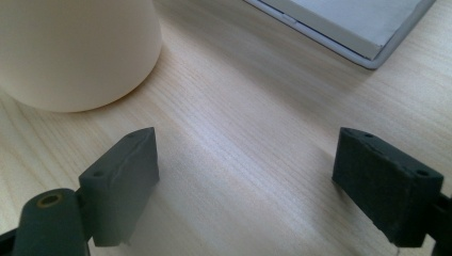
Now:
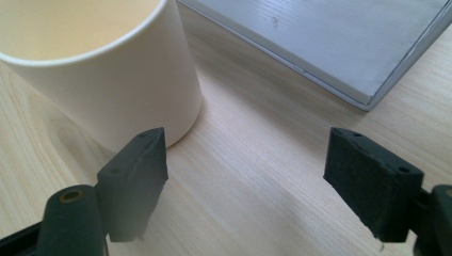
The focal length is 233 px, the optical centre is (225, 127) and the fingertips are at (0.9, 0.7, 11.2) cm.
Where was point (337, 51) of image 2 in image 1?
out of view
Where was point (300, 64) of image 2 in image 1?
[290, 12]
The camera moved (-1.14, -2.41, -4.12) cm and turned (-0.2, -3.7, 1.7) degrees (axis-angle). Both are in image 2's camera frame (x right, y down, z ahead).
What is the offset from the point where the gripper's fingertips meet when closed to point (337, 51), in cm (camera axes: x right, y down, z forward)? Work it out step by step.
Match in image 1: out of view, so can't triangulate
Estimated depth ≈ 17.6 cm
Right of the camera = (x - centre x) · depth / focal length = (337 - 225) · 17.6 / 233 = 8.5 cm
Down from the camera = (y - centre y) · depth / focal length = (51 - 127) · 17.6 / 233 = -5.7 cm
From the fingertips = (right, down, depth) - fingertips = (8.5, -5.7, 17.6) - (0.9, 0.7, 11.2) = (7.6, -6.4, 6.4) cm
Between the fingers? no
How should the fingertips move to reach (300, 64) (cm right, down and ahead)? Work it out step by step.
Match in image 1: (290, 12)
Lens distortion: small
Corrected for the turn = (290, 12) rotated by (0.2, 3.7, -1.7) degrees = (303, 7)
Disparity in y = 7 - 64 = -57 px
Pixels from centre = 7 - 127 = -120 px
Depth = (focal length · move down - pixels from centre · move ahead) / disparity = (233 · (-2.41) - (-120) · (-4.12)) / (-57) = (-561.53 - 494.4) / (-57) = -1055.93 / (-57) = 18.5 cm
Right of the camera = (x - centre x) · depth / focal length = (300 - 225) · 18.5 / 233 = 6.0 cm
Down from the camera = (y - centre y) · depth / focal length = (64 - 127) · 18.5 / 233 = -5.0 cm
From the fingertips = (right, down, depth) - fingertips = (6.0, -5.0, 18.5) - (0.9, 0.7, 11.2) = (5.1, -5.7, 7.3) cm
Between the fingers? no
